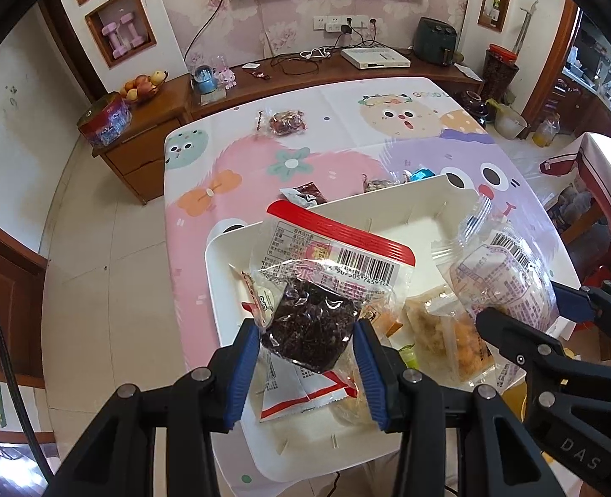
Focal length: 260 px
Q1. What is the Euclidean distance between the spot at pixel (x=480, y=246) and the spot at pixel (x=234, y=434), in cm? Roughly is fine.
A1. About 31 centimeters

Q2. Along the optical axis, what's the offset from the spot at pixel (x=480, y=246) to the spot at pixel (x=287, y=198), in cm? Roughly is fine.
A2. About 24 centimeters

Q3. depth of the spot at pixel (x=127, y=166)
Answer in cm. Roughly is fine.
A3. About 98 centimeters

Q4. What's the straight distance from the spot at pixel (x=357, y=355) over to the spot at pixel (x=287, y=198), in cm? Roughly is fine.
A4. About 27 centimeters

Q5. At what distance from the camera does the spot at pixel (x=510, y=344) appear, in cm? Roughly is fine.
A5. About 9 centimeters

